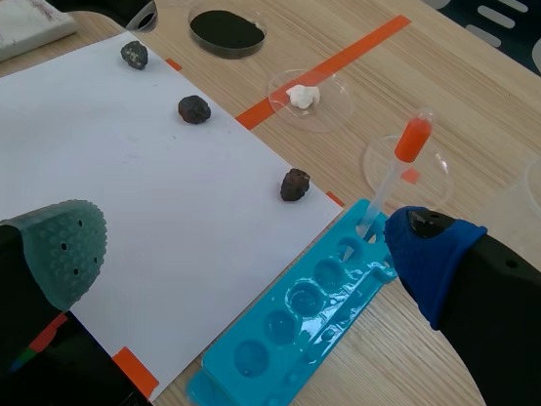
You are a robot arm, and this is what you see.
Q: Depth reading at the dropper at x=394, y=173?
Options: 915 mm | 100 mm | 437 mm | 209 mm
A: 209 mm
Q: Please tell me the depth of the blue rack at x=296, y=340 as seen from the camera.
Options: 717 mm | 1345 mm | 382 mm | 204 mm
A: 204 mm
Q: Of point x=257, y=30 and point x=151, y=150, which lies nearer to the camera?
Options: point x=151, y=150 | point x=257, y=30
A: point x=151, y=150
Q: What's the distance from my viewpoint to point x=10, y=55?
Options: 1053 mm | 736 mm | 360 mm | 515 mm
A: 360 mm
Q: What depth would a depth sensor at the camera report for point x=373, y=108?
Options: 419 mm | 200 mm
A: 419 mm
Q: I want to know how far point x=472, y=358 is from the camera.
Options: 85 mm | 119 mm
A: 85 mm
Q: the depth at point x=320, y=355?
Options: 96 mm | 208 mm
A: 208 mm
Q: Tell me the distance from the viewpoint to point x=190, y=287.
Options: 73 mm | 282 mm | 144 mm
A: 282 mm
